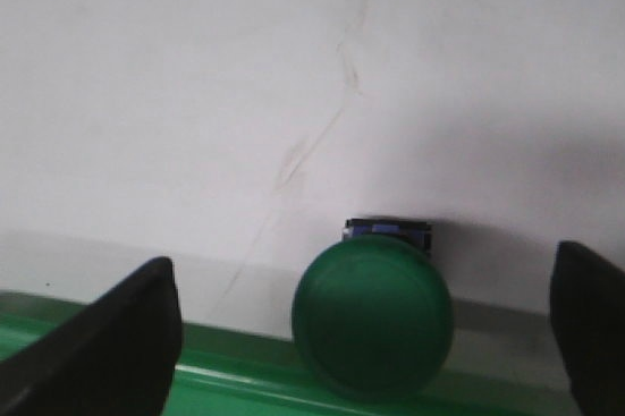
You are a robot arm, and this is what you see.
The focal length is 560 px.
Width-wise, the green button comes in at 4 centimeters.
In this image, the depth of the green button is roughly 13 centimeters.
